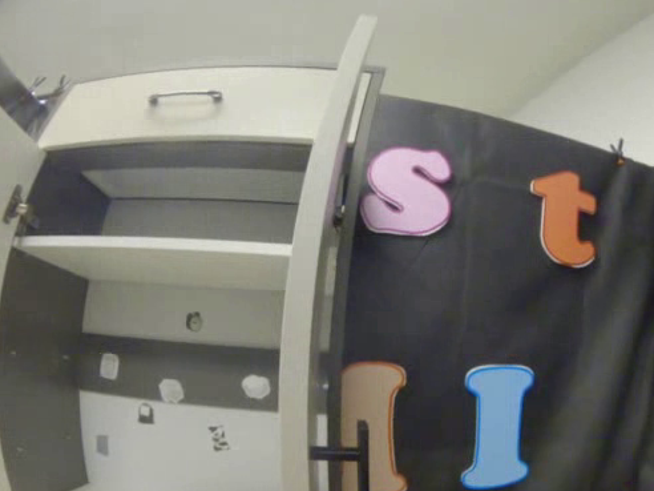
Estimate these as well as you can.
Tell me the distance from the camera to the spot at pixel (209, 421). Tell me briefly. Looks like 26.9 inches.
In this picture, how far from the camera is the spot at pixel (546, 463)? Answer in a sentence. Its depth is about 28.7 inches.
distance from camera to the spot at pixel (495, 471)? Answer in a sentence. It's roughly 29.1 inches from the lens.
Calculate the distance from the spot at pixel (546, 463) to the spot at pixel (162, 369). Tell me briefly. Around 33.4 inches.
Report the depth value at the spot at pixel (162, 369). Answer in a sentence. The camera is 27.9 inches from the spot at pixel (162, 369).
